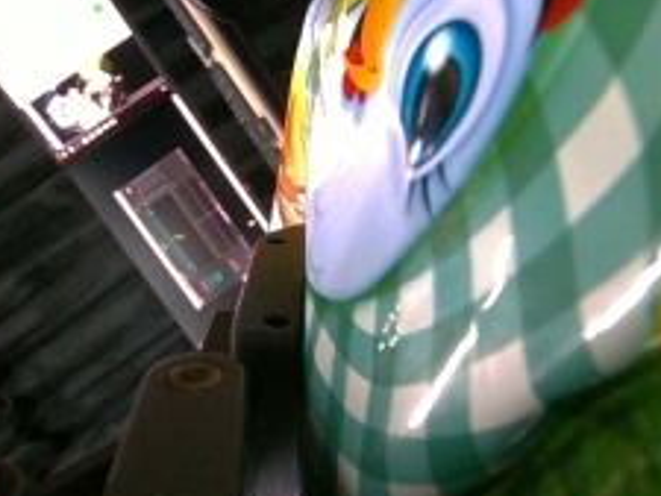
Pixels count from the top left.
Work out which of the spot at (121,385) and the spot at (116,203) is closer to the camera. -> The spot at (116,203)
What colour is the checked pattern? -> Green and white
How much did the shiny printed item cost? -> I can't tell its price from the photo.
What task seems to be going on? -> The gripper seems to be reaching for or handling a glossy printed item, though the exact task isn't clear.
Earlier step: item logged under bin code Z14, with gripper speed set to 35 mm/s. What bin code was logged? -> Z14
Estimate the camera's range to the spot seen at (609,297). I need it in m. -> About 0.05 m
